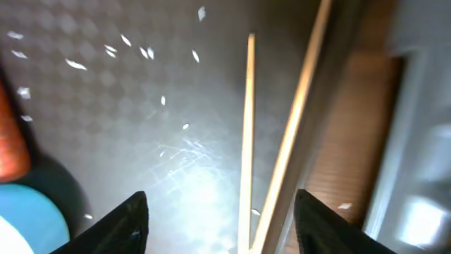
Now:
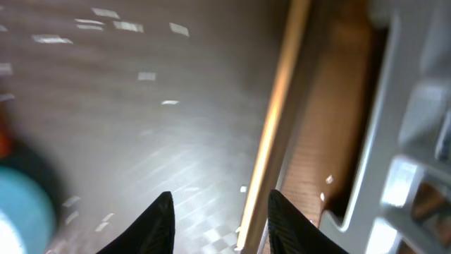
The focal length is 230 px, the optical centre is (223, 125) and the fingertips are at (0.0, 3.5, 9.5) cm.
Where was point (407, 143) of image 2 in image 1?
[425, 184]
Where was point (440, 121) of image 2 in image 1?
out of view
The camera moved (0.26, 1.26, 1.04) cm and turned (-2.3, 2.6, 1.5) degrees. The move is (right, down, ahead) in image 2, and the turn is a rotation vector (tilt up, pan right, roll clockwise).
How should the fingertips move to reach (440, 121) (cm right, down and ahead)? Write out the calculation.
Same point in image 1: out of view, so can't triangulate
Depth by eye ≈ 11.2 cm
Right of the camera = (x − centre x) × depth ÷ focal length = (440 − 223) × 11.2 ÷ 230 = 10.6 cm
Down from the camera = (y − centre y) × depth ÷ focal length = (121 − 125) × 11.2 ÷ 230 = -0.2 cm
Offset = (right, down, depth) − fingertips = (10.6, -0.2, 11.2) − (0.0, 3.5, 9.5) = (10.6, -3.7, 1.7) cm
Between the fingers? no
